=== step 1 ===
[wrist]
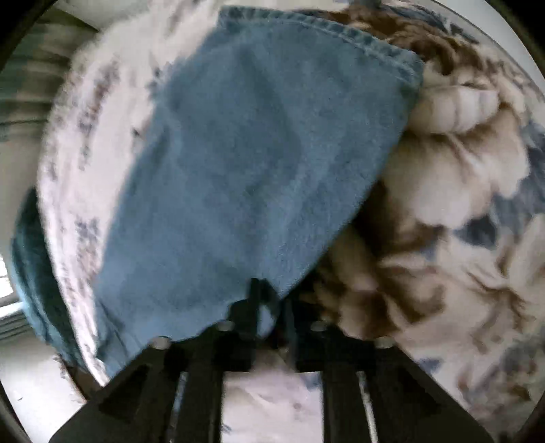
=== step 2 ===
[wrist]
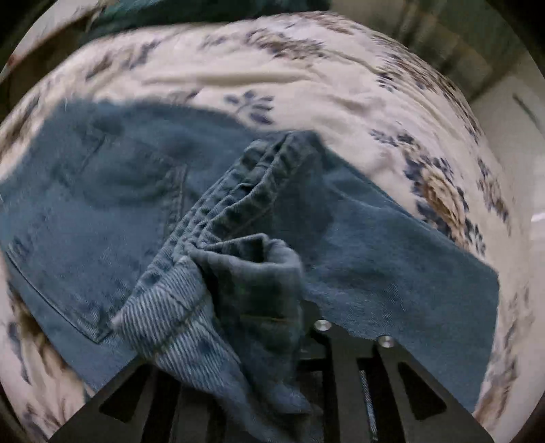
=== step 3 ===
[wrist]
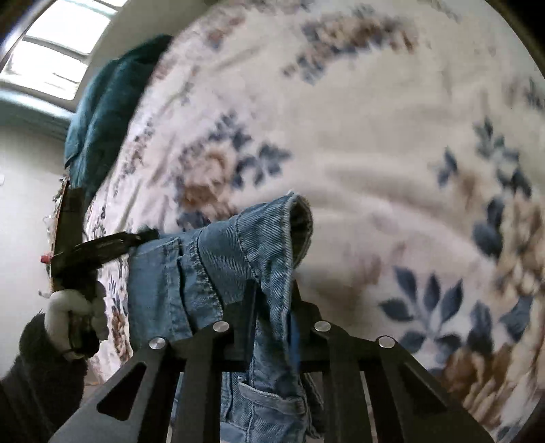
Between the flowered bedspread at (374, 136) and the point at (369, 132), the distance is 6 millimetres.
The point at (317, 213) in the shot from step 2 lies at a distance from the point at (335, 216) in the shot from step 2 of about 16 millimetres.
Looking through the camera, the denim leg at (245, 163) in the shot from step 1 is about 108 millimetres away.
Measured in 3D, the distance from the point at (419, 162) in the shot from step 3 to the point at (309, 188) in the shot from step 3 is 102 millimetres.
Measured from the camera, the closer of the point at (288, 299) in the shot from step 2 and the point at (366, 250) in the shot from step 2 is the point at (288, 299) in the shot from step 2.
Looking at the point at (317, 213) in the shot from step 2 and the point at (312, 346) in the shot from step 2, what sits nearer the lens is the point at (312, 346) in the shot from step 2.
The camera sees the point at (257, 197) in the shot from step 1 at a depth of 110 millimetres.
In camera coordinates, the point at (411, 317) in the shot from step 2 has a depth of 112 millimetres.
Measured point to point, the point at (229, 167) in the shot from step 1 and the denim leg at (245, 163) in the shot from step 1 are 9 millimetres apart.
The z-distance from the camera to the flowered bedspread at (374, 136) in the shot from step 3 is 152 millimetres.
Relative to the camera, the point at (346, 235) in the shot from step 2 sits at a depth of 135 millimetres.
